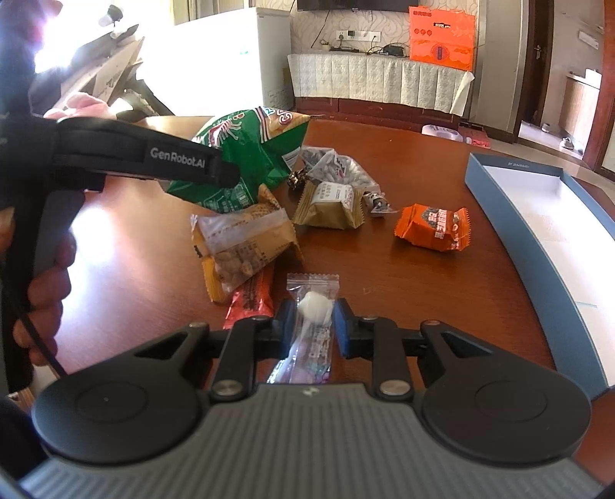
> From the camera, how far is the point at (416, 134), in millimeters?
447
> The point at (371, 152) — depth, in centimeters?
38.8
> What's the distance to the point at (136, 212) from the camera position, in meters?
0.291
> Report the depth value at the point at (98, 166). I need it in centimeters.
8.7
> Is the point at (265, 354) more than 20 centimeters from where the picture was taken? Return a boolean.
False
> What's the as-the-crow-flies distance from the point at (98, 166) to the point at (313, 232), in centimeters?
18.7
